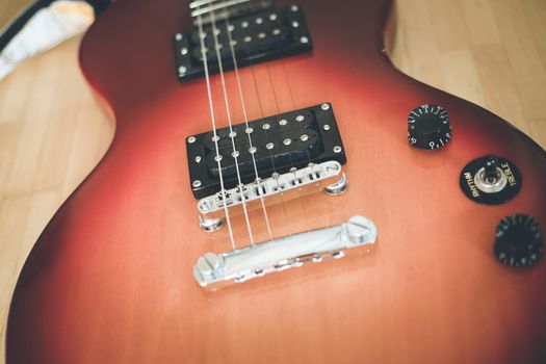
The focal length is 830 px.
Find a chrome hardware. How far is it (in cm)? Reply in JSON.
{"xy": [285, 253], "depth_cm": 43.6}
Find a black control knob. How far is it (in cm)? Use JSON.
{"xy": [518, 240], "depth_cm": 41.6}
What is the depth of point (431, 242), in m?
0.441
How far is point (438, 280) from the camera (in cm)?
42.9
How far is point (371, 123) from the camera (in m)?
0.496
